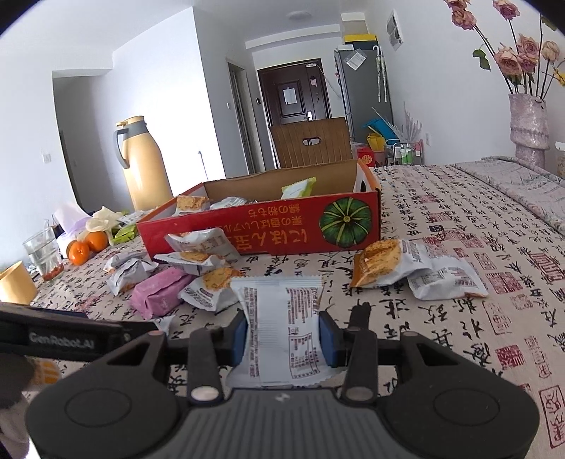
The camera is separated from pixel (x=369, y=371) by 65 mm.
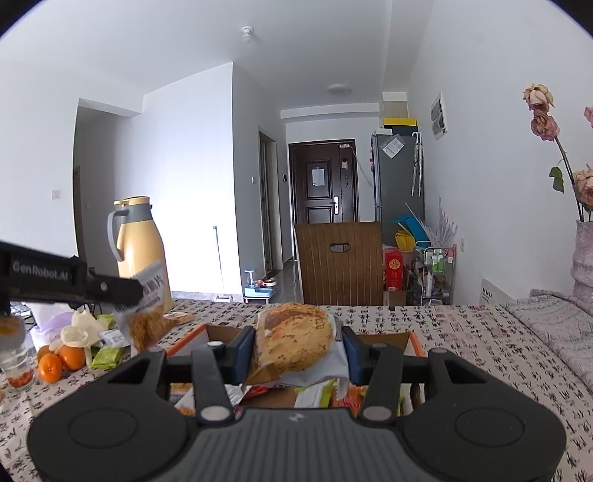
The camera is separated from pixel (x=483, y=287) by 1304 mm.
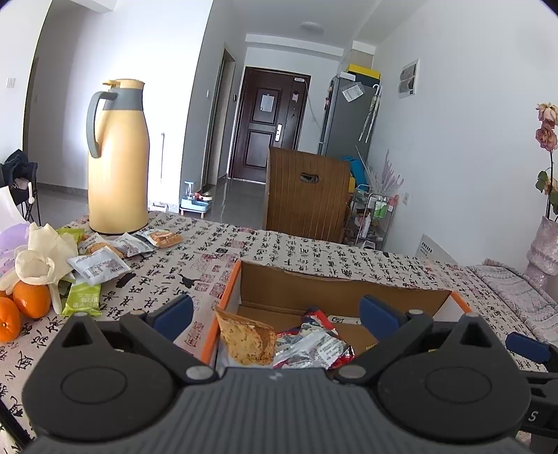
The camera is separated from pixel (x=331, y=189) by 1148 mm.
